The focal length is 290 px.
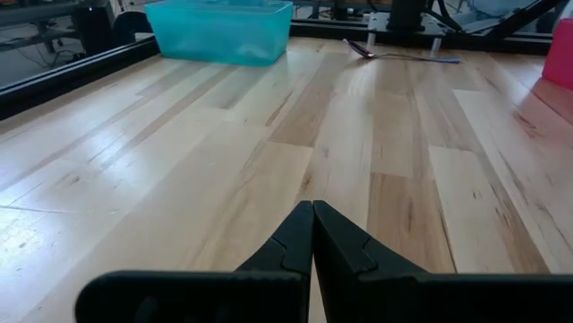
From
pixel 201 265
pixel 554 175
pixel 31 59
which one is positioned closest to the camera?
pixel 201 265

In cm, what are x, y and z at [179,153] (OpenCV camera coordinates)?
(-8.2, -0.8, 21.8)

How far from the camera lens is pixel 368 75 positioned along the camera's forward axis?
0.371m

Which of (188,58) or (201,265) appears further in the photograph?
(188,58)

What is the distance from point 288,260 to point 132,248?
0.389 ft

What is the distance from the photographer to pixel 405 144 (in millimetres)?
236

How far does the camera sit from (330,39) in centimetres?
53.3

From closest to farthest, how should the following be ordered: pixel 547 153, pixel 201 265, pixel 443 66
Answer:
pixel 201 265 → pixel 547 153 → pixel 443 66

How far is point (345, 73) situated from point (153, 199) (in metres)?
0.292

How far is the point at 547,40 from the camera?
464 millimetres

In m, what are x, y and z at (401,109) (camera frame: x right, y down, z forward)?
(0.114, -0.056, 0.293)

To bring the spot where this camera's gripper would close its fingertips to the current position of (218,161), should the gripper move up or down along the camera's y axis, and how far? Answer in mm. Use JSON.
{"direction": "up", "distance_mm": 21}

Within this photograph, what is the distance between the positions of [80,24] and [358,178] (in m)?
3.488

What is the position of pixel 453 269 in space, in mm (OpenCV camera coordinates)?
(81, 52, 141)

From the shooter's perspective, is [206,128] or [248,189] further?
[206,128]

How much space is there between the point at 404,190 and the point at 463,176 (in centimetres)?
5.0

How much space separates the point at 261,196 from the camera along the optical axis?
182 mm

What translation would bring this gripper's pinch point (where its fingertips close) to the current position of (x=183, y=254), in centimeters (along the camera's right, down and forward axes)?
(-6.3, 2.6, 3.6)

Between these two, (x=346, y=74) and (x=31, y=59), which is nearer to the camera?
(x=346, y=74)

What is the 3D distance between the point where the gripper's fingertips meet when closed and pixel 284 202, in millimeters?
70

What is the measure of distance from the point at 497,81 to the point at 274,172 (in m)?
0.339

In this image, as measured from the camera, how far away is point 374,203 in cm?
17.9

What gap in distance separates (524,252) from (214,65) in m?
0.377

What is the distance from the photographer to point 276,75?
0.365 metres

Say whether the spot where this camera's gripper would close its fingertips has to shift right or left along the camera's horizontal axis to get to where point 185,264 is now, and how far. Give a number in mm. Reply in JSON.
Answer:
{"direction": "left", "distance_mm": 60}

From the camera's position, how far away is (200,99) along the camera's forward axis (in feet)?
0.994

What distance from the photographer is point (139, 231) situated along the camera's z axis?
0.514 ft
